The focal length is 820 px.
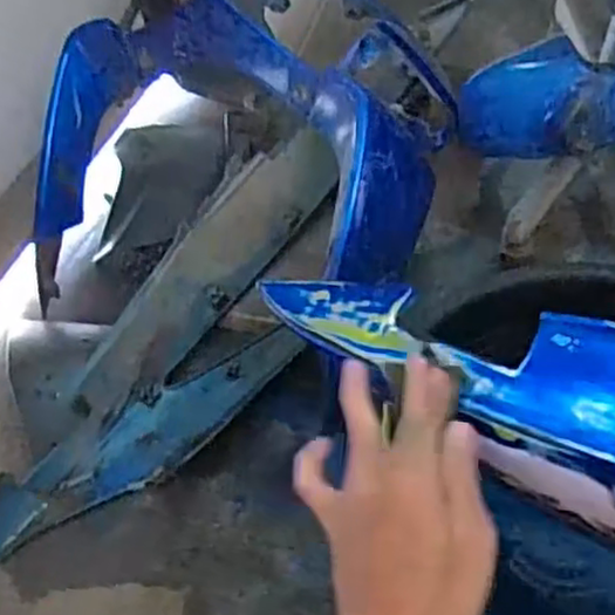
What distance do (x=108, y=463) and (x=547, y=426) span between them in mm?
507

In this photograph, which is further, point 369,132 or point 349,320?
point 369,132

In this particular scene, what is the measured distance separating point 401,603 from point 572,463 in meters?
0.124

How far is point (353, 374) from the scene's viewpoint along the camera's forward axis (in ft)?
1.659

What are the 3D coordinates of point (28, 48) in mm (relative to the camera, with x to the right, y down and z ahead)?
(-347, -322, 1013)

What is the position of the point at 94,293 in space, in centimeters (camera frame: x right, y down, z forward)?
(-26.7, -1.8, 102.3)

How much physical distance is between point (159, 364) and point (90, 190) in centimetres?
35.6

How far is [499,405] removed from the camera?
18.63 inches

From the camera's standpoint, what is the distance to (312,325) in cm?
58.3

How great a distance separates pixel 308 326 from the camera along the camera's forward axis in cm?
58.4

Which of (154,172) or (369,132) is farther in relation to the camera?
(154,172)

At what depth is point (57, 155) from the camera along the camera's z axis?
889mm

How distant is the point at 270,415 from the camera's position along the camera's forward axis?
84.8cm

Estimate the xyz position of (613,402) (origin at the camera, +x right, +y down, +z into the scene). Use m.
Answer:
(0.163, 0.051, 0.440)

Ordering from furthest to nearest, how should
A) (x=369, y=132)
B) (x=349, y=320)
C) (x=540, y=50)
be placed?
(x=540, y=50) → (x=369, y=132) → (x=349, y=320)

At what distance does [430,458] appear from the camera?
1.455ft

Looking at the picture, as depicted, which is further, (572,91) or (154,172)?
(154,172)

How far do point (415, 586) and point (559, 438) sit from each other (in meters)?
0.115

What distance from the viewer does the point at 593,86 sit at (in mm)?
808

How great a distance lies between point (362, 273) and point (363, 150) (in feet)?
0.386

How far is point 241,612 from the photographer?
2.396 feet

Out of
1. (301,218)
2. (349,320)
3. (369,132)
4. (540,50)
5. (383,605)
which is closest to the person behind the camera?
(383,605)

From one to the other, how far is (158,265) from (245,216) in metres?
0.115
